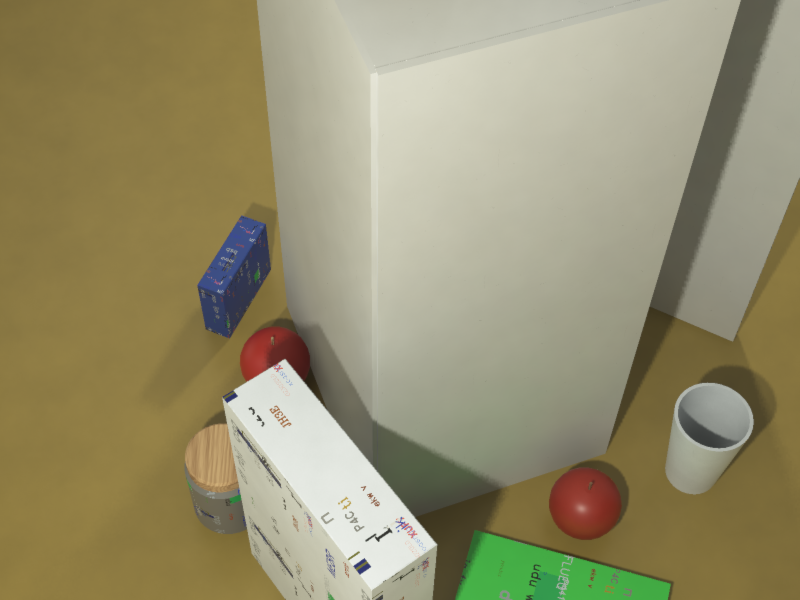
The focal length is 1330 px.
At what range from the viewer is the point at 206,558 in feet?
3.795

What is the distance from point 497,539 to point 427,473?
9.4cm

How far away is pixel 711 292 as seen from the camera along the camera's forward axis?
124.8cm

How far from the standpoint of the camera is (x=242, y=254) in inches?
49.16

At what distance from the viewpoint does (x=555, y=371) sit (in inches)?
41.50

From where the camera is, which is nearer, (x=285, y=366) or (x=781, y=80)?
(x=285, y=366)

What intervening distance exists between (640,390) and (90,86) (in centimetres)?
68.6

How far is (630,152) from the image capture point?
0.849m

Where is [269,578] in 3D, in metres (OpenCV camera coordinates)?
(-0.112, 0.240, 1.147)

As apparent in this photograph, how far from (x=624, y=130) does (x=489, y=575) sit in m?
0.463

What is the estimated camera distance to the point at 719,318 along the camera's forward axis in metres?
1.271

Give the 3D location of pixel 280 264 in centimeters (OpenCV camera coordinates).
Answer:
(-12.0, -3.6, 133.7)

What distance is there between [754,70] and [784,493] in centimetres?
39.9

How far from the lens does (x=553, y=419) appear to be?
112.3 cm

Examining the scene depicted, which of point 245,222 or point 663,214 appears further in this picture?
point 245,222

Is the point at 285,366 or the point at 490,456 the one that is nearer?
the point at 285,366

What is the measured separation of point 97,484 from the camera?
1.196 metres

